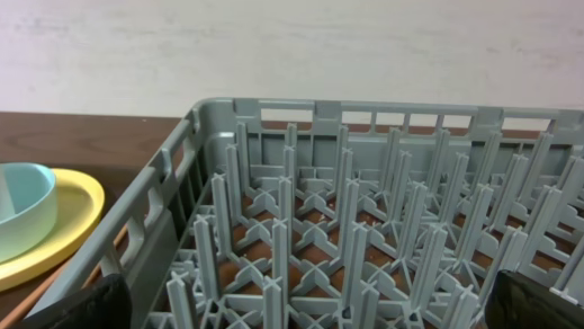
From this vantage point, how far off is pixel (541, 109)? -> 40.0 cm from the camera.
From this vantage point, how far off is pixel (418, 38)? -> 54.8 cm from the camera.
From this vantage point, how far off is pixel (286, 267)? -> 27.2 cm from the camera.
